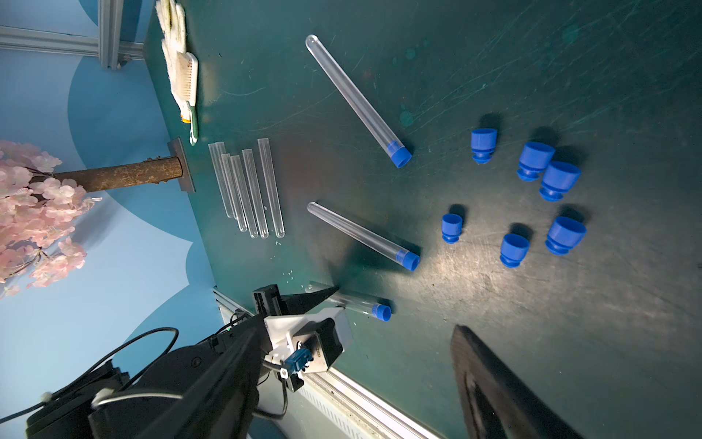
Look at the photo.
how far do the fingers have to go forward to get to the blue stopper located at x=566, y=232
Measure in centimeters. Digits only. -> 6.1
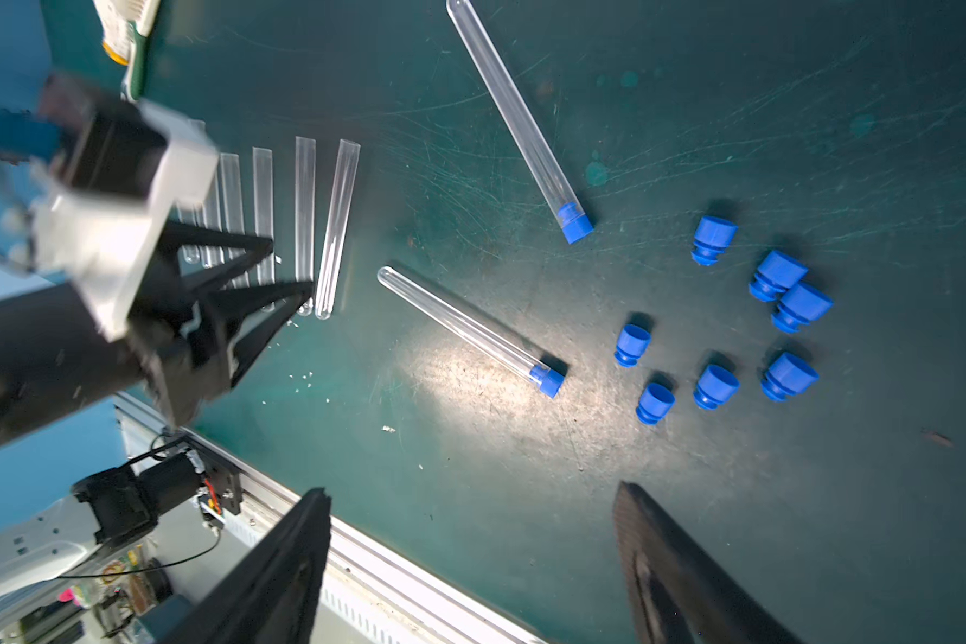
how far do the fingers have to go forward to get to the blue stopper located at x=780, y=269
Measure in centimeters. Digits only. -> 9.4
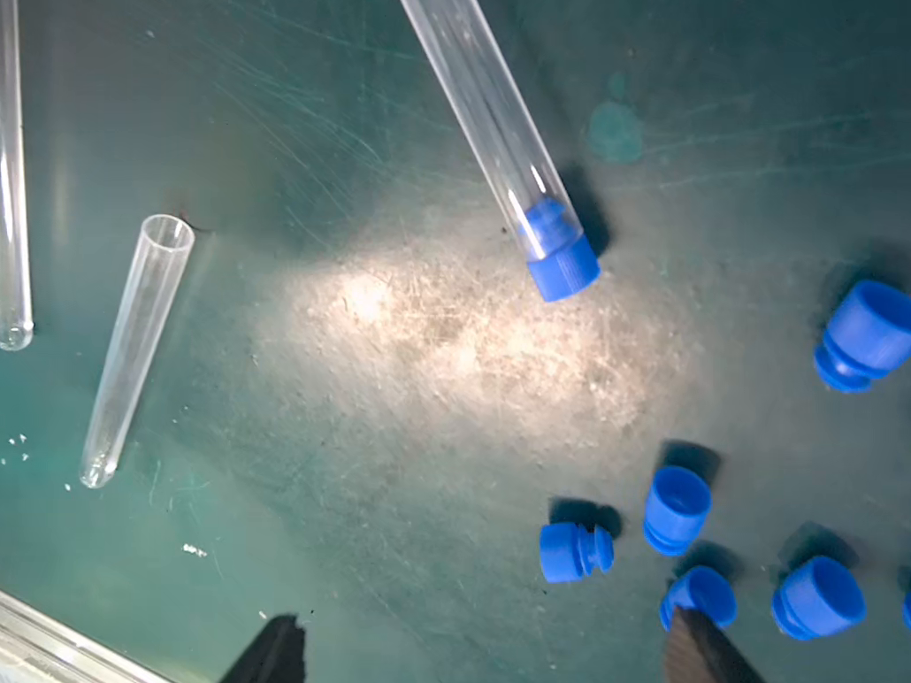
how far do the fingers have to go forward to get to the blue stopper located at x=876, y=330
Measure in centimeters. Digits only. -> 4.3
